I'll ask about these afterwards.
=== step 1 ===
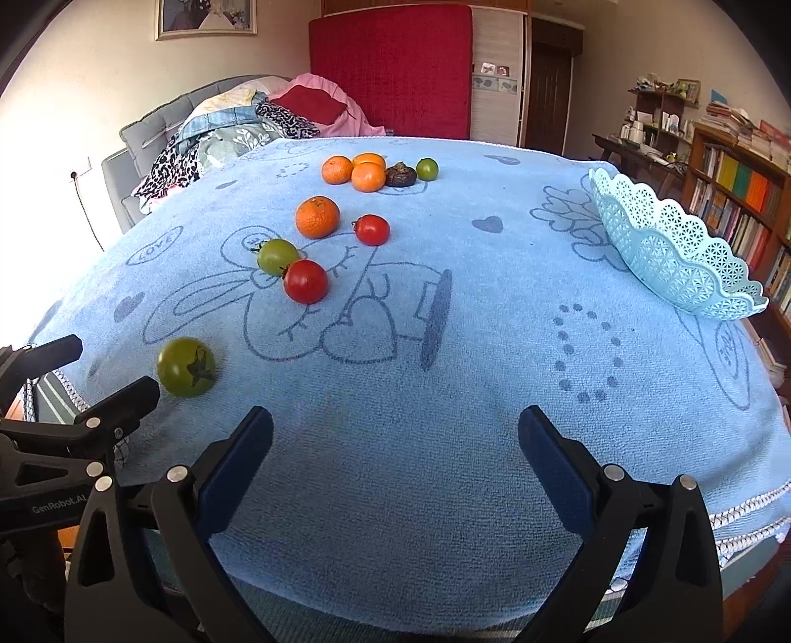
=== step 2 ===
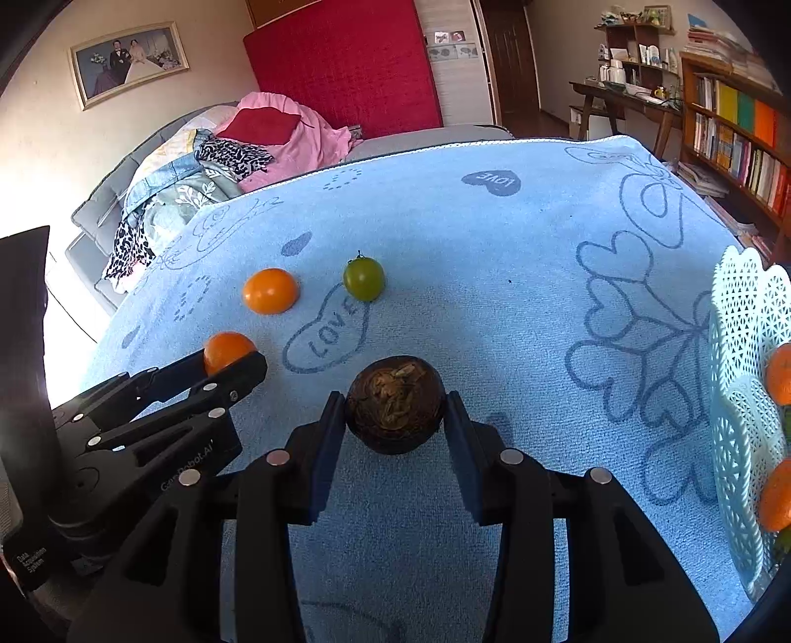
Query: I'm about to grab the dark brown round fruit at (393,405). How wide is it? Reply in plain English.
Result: roughly 3.8 centimeters
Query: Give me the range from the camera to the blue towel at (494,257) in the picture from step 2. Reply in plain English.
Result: Around 21.2 centimeters.
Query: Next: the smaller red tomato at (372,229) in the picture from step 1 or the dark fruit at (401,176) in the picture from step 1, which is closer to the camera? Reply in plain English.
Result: That's the smaller red tomato.
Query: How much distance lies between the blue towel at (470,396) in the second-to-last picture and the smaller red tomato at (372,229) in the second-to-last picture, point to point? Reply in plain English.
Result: Around 15.0 centimeters.
